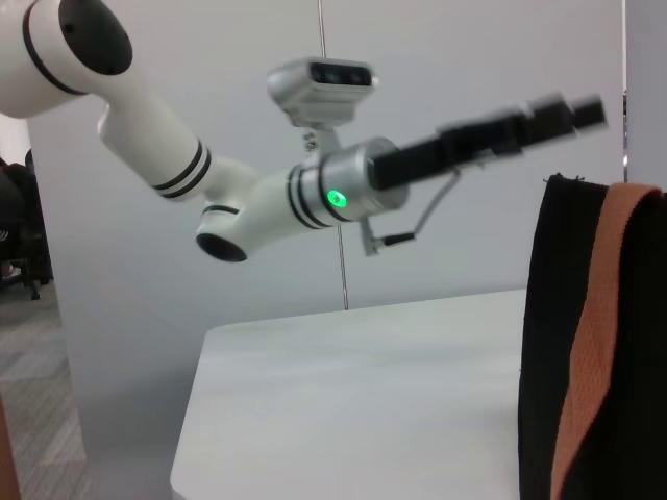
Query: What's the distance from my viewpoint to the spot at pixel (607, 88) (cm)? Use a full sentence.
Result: From the viewpoint of this photo, the spot at pixel (607, 88) is 89.0 cm away.
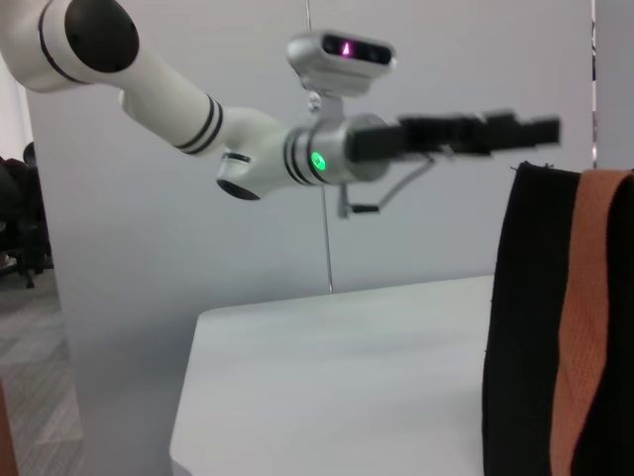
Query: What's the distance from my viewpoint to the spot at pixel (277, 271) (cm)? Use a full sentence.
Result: From the viewpoint of this photo, the spot at pixel (277, 271) is 87.9 cm away.
